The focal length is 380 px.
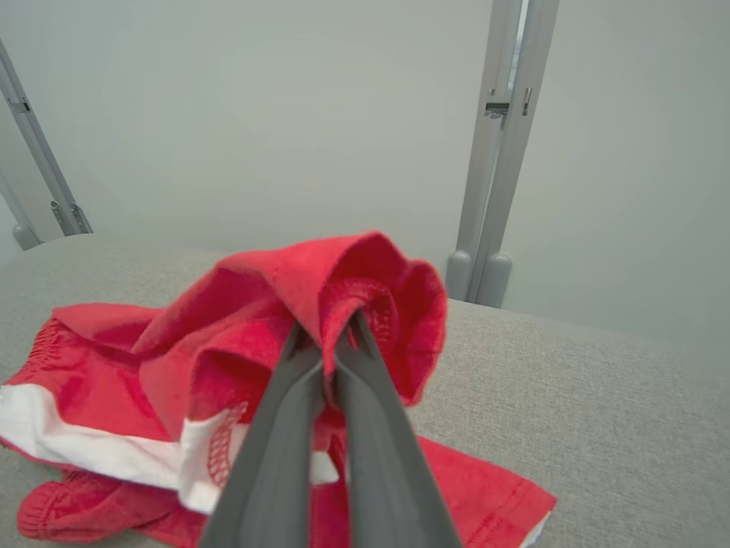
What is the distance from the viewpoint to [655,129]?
501 millimetres

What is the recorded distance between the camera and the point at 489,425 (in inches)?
9.97

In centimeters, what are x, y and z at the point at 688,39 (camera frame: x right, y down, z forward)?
(36.4, -26.4, 44.3)

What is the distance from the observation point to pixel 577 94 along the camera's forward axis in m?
0.503

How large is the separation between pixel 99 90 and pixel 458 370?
32.33 inches

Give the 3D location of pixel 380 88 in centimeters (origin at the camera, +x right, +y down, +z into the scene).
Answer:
(2.2, -27.2, 55.0)

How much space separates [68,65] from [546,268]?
3.160 ft

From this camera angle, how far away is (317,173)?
65.1 cm

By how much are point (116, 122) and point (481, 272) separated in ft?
2.529

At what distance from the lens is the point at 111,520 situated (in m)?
0.166

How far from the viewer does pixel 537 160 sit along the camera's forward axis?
0.561 metres

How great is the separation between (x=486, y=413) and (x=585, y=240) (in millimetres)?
451

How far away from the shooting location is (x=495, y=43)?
1.609 ft

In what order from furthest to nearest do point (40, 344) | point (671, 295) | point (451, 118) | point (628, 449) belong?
1. point (671, 295)
2. point (451, 118)
3. point (628, 449)
4. point (40, 344)

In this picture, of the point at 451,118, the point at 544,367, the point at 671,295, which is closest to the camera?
the point at 544,367

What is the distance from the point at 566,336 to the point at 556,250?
332 mm

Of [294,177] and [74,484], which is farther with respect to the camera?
[294,177]

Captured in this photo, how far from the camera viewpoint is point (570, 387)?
0.287m

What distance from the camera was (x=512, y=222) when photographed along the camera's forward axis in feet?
2.036

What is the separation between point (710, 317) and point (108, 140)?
44.68 inches

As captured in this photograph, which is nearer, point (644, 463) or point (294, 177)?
point (644, 463)

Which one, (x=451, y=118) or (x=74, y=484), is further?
(x=451, y=118)

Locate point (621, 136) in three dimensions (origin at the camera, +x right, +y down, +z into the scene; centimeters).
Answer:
(33.0, -17.8, 51.6)
